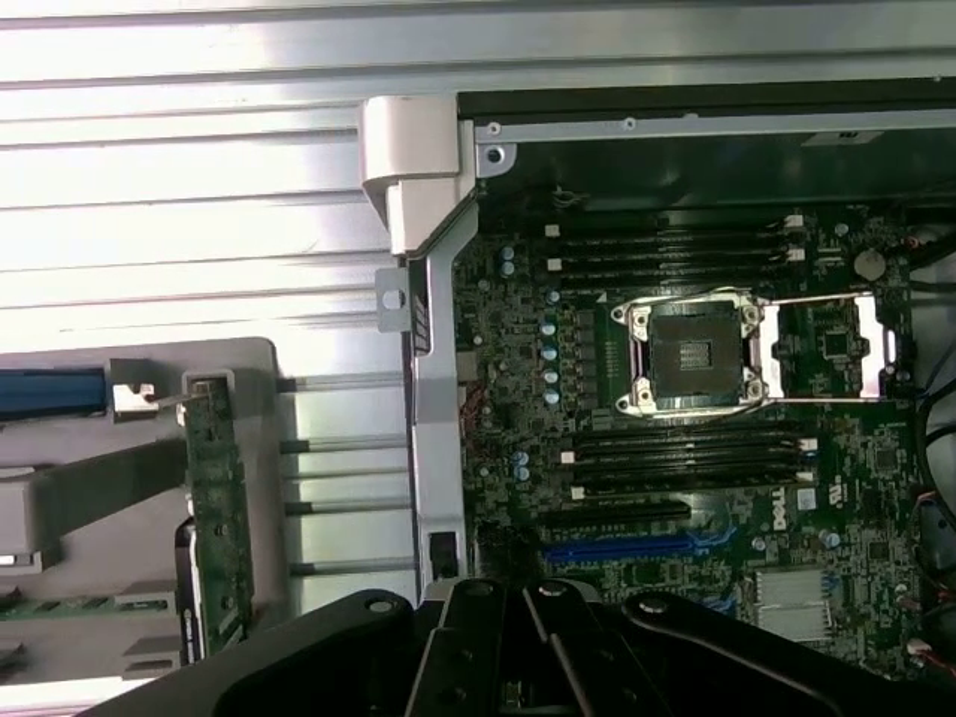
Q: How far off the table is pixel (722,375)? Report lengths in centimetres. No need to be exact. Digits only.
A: 2
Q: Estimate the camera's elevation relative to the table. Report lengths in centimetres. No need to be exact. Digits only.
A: 38
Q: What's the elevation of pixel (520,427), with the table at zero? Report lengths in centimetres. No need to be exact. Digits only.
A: 2
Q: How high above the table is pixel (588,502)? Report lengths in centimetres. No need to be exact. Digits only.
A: 2
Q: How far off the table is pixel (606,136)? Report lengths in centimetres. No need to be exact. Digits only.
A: 17
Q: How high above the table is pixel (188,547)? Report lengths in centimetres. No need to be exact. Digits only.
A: 8
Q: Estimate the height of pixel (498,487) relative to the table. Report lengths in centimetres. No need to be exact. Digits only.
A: 2
